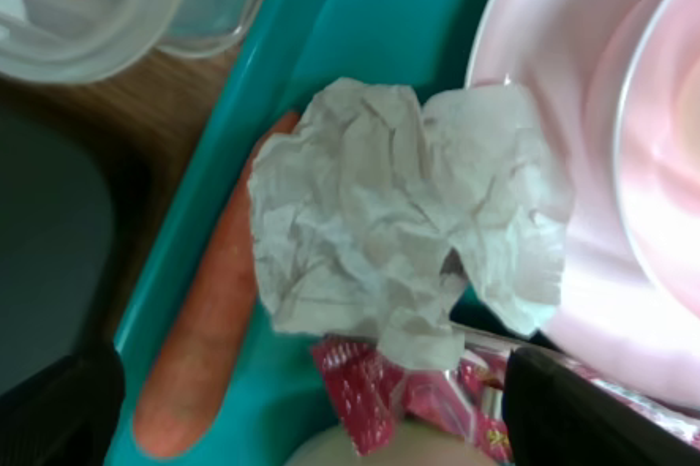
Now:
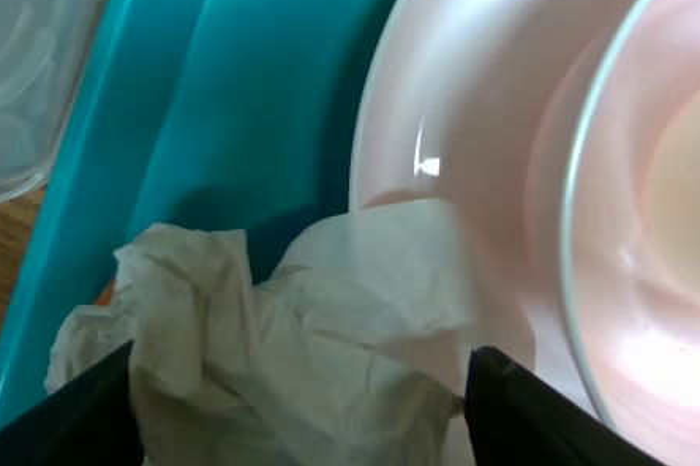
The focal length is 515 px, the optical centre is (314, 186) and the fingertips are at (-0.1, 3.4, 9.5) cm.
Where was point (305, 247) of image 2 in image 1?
[435, 107]
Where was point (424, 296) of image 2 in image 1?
[510, 148]
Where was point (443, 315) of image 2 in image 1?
[523, 161]
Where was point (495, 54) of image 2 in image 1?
out of view
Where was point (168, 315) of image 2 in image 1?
[363, 140]
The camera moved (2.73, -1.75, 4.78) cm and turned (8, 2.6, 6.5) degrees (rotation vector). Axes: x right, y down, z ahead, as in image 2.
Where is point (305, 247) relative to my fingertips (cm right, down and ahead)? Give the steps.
Match in image 1: (435, 107)
Lens distortion: small
With the camera's turn undone = (435, 107) rotated by (-8, -2.6, -6.5) degrees = (404, 168)
Shift in x = 404 − 305 = 99 px
Pixels from centre = 404 − 314 = 90 px
Depth = (focal length × move right − pixels from centre × move ahead) ÷ shift = (515 × 2.73 − 90 × 4.78) ÷ 99 = (1405.95 − 430.2) ÷ 99 = 975.75 ÷ 99 = 9.9 cm
Right of the camera = (x − centre x) × depth ÷ focal length = (305 − 314) × 9.9 ÷ 515 = -0.2 cm
Down from the camera = (y − centre y) × depth ÷ focal length = (247 − 186) × 9.9 ÷ 515 = 1.2 cm
From the fingertips = (right, down, depth) − fingertips = (-0.2, 1.2, 9.9) − (-0.1, 3.4, 9.5) = (-0.1, -2.2, 0.4) cm
Is that point where the fingertips would close? no
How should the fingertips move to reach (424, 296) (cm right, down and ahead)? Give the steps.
Match in image 1: (510, 148)
Lens distortion: small
With the camera's turn undone = (510, 148) rotated by (-8, -2.6, -6.5) degrees = (482, 200)
Shift in y = 200 − 296 = -96 px
Pixels from centre = 200 − 186 = 14 px
Depth = (focal length × move down − pixels from centre × move ahead) ÷ shift = (515 × (-1.75) − 14 × 4.78) ÷ (-96) = (-901.25 − 66.92) ÷ (-96) = -968.17 ÷ (-96) = 10.1 cm
Right of the camera = (x − centre x) × depth ÷ focal length = (424 − 314) × 10.1 ÷ 515 = 2.2 cm
Down from the camera = (y − centre y) × depth ÷ focal length = (296 − 186) × 10.1 ÷ 515 = 2.2 cm
From the fingertips = (right, down, depth) − fingertips = (2.2, 2.2, 10.1) − (-0.1, 3.4, 9.5) = (2.3, -1.2, 0.6) cm
Is that point where the fingertips would close? maybe
